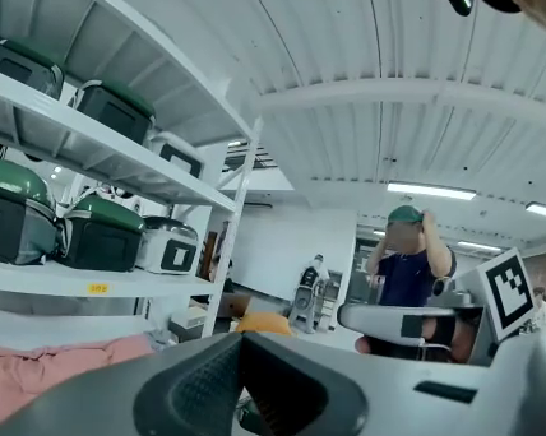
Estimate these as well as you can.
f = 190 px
Q1. depth from camera for pixel <346, 120>
Round it.
A1. I'd estimate 7 feet.

Q2. how far is it pixel <285, 221> to pixel <189, 177>
Round it.
A2. It comes to 14 feet.

Q3. How far are pixel <286, 237> and pixel <346, 120> from each other? Round it.
A3. Roughly 10 feet.

Q4. closer one? pixel <286, 237> / pixel <125, 165>
A4. Pixel <125, 165> is closer.

Q5. What's the depth to pixel <285, 221>? Round it.
A5. That's 16 feet.

Q6. Please report the distance between the lens and pixel <260, 228>. Round it.
A6. Depth: 17 feet.

Q7. Can you measure pixel <125, 165> to pixel <260, 228>? Round it.
A7. It comes to 15 feet.

Q8. Can you tell how far pixel <189, 177> is from the camera? Round it.
A8. 2 feet.

